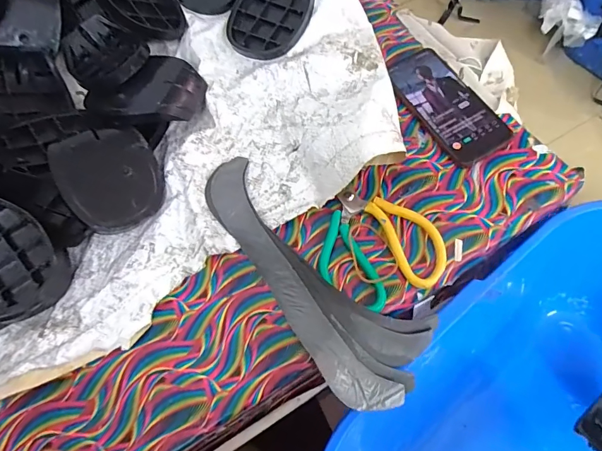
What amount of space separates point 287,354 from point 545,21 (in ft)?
4.51

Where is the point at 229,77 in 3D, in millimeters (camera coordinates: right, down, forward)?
(-85, -180, 477)

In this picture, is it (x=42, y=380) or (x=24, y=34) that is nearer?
(x=42, y=380)

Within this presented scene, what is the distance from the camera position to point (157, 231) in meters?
0.42

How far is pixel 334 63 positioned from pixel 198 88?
16.4 cm

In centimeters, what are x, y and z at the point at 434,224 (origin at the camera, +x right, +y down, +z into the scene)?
(13.9, -0.2, 39.1)

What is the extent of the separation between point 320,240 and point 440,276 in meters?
0.12

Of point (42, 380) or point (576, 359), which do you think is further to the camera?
point (576, 359)

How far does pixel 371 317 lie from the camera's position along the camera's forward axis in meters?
0.36

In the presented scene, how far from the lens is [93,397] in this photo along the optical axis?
0.38m

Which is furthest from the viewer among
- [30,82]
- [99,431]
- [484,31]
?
[484,31]

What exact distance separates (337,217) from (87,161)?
25.5 centimetres

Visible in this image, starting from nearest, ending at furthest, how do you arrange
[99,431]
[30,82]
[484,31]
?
[99,431] → [30,82] → [484,31]

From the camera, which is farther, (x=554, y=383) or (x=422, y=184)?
(x=554, y=383)

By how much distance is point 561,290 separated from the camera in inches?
20.26

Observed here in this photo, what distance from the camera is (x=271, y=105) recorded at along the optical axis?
1.553ft

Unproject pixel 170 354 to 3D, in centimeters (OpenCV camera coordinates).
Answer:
(-11.7, 11.8, 38.2)

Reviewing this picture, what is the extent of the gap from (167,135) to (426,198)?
0.31m

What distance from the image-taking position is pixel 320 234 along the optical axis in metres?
0.41

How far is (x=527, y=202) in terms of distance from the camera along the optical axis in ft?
1.26

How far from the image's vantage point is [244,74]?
0.48 metres

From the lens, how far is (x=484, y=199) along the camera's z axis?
394 millimetres

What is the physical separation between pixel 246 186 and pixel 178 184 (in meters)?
0.07
